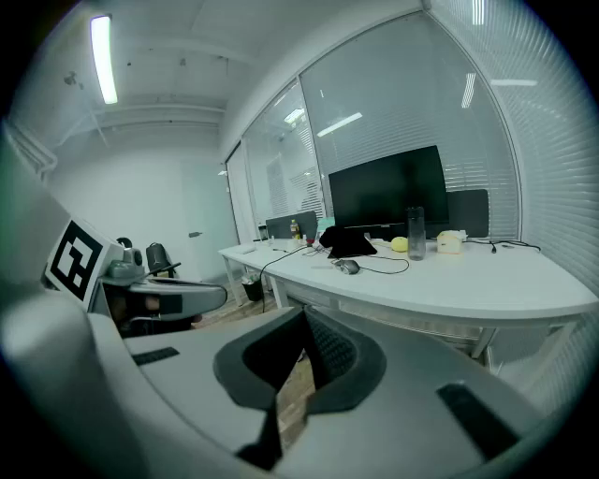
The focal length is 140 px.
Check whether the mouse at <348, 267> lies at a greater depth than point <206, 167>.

no

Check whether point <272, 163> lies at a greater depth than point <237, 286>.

no

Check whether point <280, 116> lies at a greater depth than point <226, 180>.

no

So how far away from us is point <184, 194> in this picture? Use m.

2.01 m

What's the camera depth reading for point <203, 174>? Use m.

2.22 m

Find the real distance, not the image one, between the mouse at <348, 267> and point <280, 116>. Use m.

1.62 m

